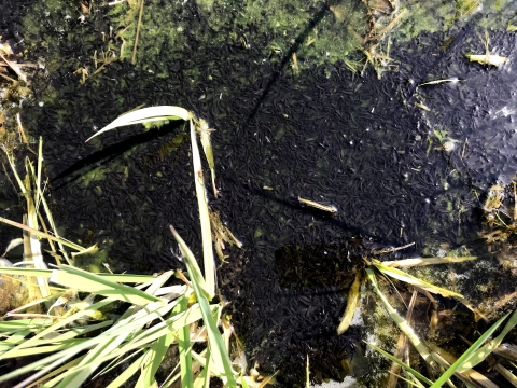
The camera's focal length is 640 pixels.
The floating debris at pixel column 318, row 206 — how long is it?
Around 5.7 cm long.
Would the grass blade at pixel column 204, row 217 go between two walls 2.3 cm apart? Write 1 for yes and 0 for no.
1
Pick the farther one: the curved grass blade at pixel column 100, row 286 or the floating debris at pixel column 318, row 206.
That would be the floating debris.
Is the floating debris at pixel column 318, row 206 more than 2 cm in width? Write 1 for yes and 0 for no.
0
